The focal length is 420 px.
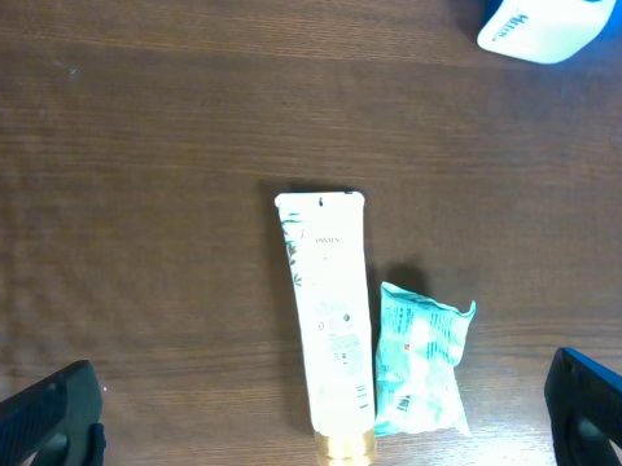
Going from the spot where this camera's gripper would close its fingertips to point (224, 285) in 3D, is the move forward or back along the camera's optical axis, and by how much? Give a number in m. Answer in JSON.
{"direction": "forward", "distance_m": 0.253}

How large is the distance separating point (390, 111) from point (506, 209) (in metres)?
0.138

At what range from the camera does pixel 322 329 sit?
0.321 m

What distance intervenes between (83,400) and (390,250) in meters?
0.303

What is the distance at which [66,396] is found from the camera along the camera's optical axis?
0.272ft

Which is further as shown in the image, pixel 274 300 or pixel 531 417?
pixel 274 300

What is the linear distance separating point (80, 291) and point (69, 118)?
13.9cm

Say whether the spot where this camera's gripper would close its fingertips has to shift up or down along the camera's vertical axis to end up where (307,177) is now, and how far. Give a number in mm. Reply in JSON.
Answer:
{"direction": "up", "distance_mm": 81}

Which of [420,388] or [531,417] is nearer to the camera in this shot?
[531,417]

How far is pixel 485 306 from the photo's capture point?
37.8 cm

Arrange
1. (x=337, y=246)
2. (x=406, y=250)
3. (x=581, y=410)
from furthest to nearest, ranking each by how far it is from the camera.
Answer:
(x=406, y=250)
(x=337, y=246)
(x=581, y=410)

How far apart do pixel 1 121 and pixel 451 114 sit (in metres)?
0.374

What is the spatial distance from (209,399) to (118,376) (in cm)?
7.4

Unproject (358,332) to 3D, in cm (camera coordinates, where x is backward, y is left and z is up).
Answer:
(-33.5, -3.8, -7.9)

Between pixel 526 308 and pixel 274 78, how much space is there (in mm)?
307

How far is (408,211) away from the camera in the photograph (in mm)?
371

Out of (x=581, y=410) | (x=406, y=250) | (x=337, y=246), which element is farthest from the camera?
(x=406, y=250)

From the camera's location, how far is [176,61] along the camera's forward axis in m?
0.348

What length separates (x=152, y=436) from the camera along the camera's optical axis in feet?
1.109

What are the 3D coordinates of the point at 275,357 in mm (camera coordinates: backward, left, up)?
(-352, 30, -105)

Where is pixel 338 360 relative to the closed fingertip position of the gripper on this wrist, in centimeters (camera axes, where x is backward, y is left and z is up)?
(-22.4, -2.1, -6.3)

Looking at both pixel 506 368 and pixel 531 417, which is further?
pixel 506 368

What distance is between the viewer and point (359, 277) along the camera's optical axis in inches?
13.52

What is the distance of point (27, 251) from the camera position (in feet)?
1.081

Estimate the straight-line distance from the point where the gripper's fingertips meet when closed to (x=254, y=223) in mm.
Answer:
266

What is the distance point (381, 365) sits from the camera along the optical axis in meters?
0.344

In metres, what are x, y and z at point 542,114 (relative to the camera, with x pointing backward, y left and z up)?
(-0.390, -0.217, 0.111)
